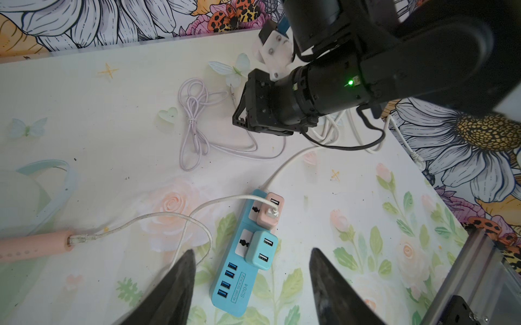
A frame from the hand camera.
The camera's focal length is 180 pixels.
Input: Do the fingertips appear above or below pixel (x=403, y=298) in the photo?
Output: Above
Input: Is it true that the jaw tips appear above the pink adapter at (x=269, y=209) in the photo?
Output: No
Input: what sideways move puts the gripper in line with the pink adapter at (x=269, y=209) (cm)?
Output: Right 1.9 cm
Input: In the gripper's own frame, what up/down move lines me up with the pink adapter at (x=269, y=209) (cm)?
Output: Down 7.8 cm
